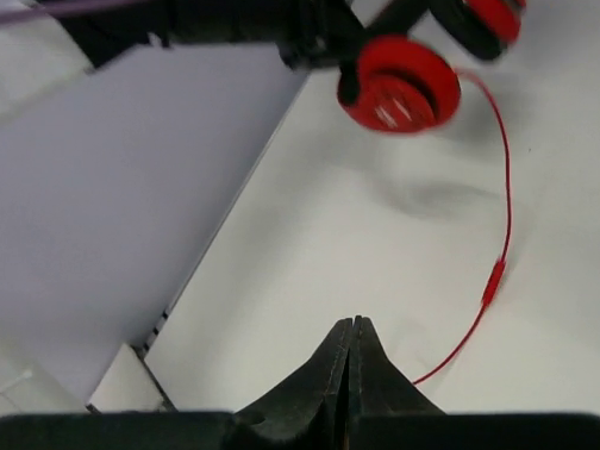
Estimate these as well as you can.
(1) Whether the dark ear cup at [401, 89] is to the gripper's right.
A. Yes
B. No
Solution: A
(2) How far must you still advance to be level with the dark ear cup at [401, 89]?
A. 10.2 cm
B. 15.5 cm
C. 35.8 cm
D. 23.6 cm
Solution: D
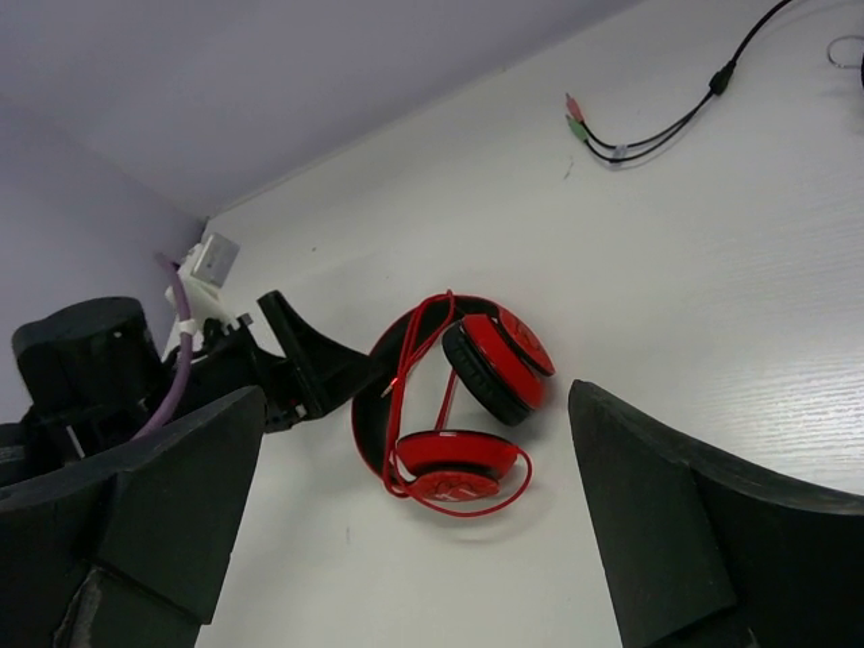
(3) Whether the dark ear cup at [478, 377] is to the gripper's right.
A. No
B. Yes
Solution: B
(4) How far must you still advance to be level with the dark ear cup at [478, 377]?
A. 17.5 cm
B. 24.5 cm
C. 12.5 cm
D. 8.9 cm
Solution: C
